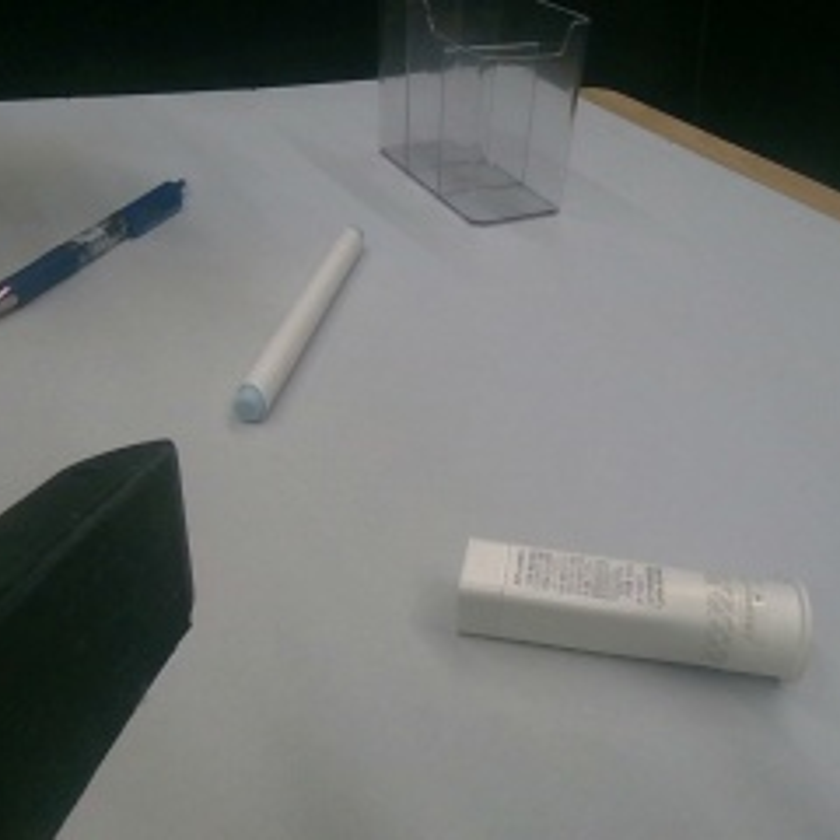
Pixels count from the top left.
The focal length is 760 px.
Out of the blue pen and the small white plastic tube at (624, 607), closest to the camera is the small white plastic tube.
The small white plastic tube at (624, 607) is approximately 24 mm in width.
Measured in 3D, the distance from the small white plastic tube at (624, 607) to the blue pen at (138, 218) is 309 mm.
